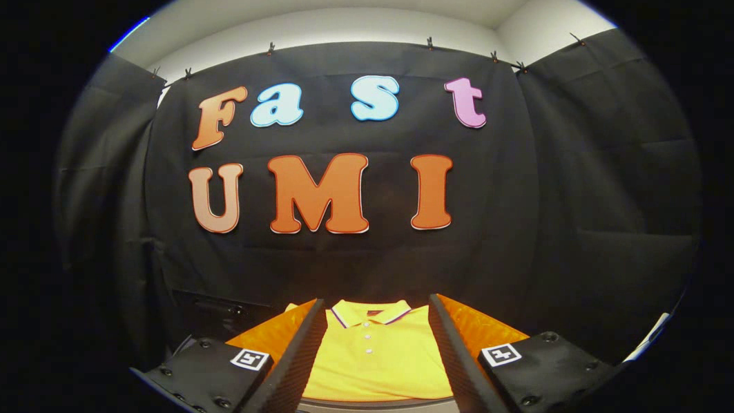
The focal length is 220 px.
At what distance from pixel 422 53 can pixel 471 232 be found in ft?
3.27

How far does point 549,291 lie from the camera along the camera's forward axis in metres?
0.73

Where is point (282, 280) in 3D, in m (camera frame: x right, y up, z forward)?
(-0.339, -0.338, 0.798)

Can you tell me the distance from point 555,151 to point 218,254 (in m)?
1.66

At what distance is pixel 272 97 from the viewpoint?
0.79m

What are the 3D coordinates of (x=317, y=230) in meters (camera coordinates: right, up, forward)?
(-0.180, -0.100, 0.797)

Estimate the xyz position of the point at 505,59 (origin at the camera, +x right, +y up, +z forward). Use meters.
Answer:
(0.852, 1.062, 0.864)

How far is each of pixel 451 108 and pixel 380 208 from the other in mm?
582

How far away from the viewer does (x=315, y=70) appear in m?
0.79

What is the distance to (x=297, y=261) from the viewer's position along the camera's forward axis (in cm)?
79.9

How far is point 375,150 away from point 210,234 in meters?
0.81

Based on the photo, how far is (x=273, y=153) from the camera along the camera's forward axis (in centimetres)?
78.6

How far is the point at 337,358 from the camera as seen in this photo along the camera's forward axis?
11.67 inches

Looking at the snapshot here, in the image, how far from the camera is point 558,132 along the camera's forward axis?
718mm

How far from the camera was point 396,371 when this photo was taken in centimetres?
25.4

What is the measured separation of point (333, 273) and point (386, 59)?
3.553 ft

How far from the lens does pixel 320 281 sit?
80.3 centimetres

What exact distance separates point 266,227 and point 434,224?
0.64 meters
